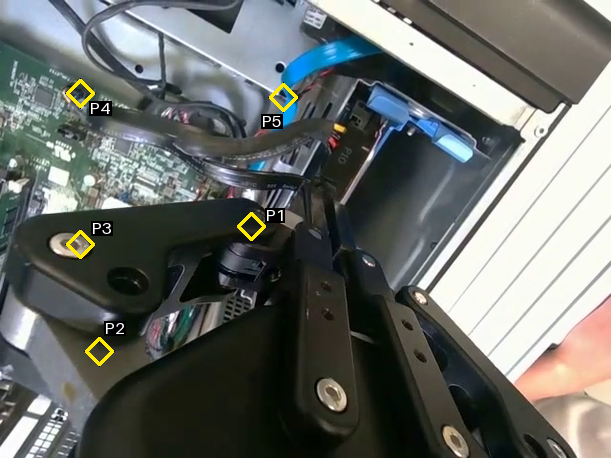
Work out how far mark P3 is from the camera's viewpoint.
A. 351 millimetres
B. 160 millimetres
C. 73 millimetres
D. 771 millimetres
C.
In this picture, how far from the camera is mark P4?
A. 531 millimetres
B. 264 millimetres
B.
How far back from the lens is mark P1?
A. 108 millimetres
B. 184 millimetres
A.
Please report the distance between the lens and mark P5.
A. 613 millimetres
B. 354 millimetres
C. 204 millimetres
C.
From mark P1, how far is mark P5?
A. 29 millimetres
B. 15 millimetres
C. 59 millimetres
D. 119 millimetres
D.
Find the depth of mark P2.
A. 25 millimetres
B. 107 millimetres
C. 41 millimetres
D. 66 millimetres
D.
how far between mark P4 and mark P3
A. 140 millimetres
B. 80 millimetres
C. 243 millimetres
C.
